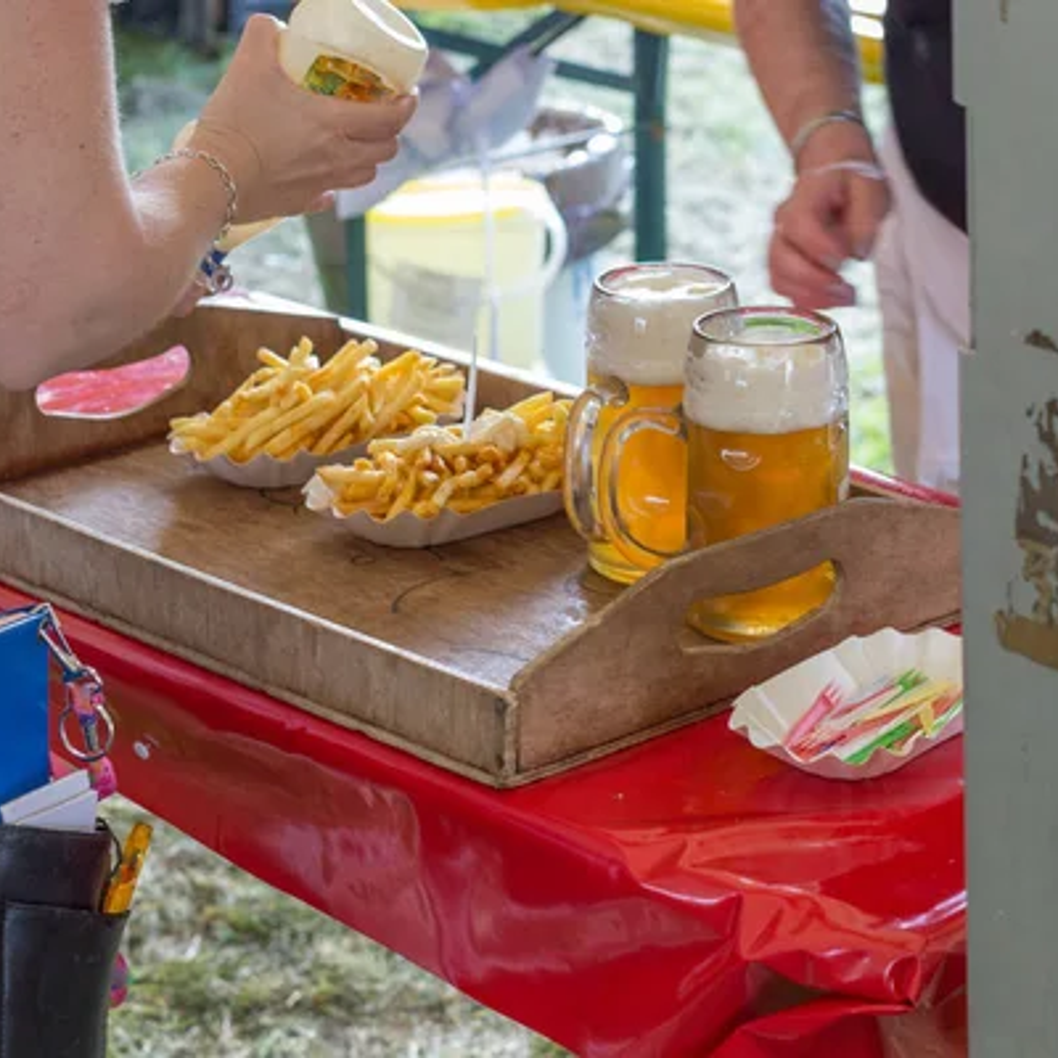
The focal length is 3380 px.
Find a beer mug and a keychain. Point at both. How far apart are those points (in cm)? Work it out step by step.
Beer mug: pixel (749, 450), depth: about 181.7 cm
Keychain: pixel (83, 712), depth: about 165.1 cm
Difference in the image plane: about 35.8 cm
Depth difference = 181.7 - 165.1 = 16.6 cm
Distance = sqrt(difference in the image plane^2 + depth difference^2) = sqrt(35.8^2 + 16.6^2) = 39.5 cm
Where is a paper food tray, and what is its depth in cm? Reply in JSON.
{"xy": [440, 525], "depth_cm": 196.4}
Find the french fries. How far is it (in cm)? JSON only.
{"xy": [321, 403], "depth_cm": 208.3}
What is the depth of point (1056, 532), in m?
1.403
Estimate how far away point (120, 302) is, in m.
1.621
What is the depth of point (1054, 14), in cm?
135.2
